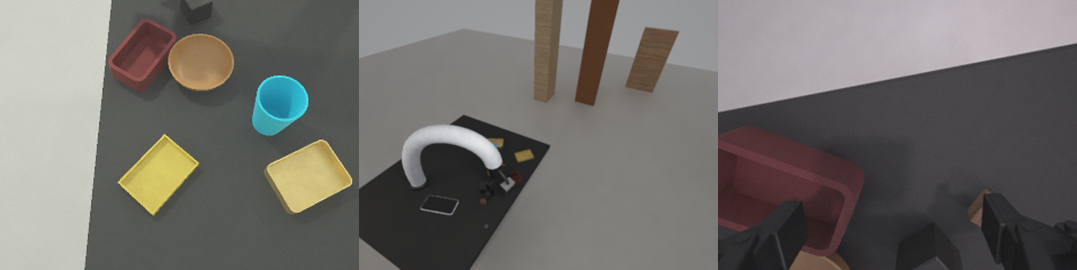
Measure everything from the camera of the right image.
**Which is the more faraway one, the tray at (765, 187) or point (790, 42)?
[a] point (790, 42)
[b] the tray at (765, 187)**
[a] point (790, 42)

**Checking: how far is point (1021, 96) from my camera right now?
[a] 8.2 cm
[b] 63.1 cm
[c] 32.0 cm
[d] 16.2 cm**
[d] 16.2 cm

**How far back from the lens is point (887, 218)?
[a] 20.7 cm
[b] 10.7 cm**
[a] 20.7 cm

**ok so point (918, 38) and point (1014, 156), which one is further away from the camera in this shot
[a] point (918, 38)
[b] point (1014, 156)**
[a] point (918, 38)

